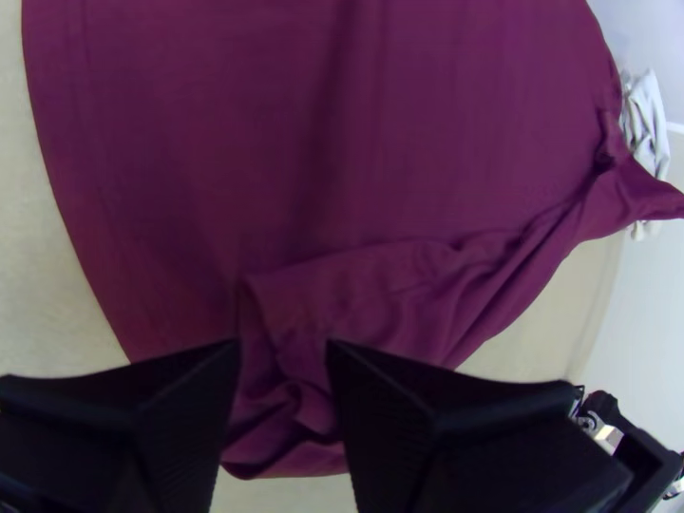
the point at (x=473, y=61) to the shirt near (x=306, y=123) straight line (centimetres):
11.3
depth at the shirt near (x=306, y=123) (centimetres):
11.3
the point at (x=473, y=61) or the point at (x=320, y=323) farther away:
point at (x=473, y=61)
